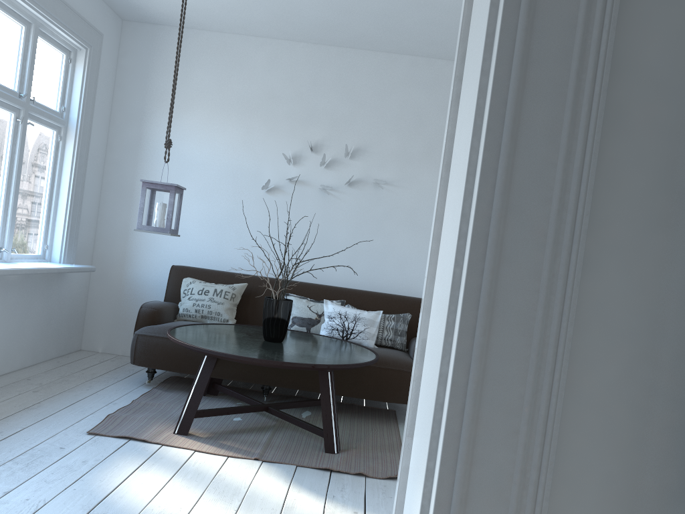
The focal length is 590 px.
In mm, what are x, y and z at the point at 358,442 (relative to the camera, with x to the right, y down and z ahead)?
(92, 1026, 3484)

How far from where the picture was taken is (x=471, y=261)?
927mm

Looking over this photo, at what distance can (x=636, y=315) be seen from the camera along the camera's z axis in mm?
969

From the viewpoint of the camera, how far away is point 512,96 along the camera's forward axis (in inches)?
36.0

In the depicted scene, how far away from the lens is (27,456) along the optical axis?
8.76ft

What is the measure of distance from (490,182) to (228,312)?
12.4ft

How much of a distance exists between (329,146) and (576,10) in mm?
4116

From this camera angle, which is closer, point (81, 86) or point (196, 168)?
point (81, 86)

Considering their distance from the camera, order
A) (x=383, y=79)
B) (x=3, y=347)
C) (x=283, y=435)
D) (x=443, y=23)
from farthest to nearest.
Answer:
(x=383, y=79), (x=443, y=23), (x=3, y=347), (x=283, y=435)

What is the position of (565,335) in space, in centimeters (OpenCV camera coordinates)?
(34, 10, 91)

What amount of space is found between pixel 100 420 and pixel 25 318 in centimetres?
131

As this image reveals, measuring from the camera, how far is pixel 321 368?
315 cm

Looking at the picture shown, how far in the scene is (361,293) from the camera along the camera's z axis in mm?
4739

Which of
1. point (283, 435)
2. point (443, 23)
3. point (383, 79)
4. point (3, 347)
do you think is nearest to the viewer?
point (283, 435)

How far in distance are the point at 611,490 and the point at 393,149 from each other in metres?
4.19

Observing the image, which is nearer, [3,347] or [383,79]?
[3,347]

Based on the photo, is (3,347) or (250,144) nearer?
(3,347)

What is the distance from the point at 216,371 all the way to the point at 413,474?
122 inches

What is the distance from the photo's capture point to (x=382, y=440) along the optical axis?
3.61 meters

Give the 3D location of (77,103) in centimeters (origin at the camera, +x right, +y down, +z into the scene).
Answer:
(-196, -122, 440)

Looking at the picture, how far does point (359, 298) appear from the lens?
4.72 meters

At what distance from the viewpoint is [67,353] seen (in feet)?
15.8

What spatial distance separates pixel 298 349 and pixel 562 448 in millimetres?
2627
